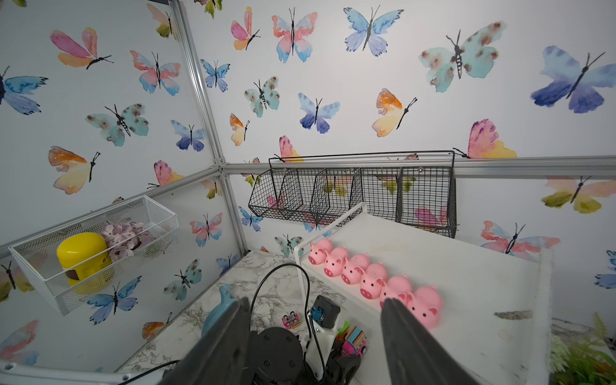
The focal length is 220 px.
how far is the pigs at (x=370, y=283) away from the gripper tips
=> 8.0 inches.
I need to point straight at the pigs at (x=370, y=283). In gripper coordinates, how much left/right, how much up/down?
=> 3.0 inches to the right, 5.2 inches down.
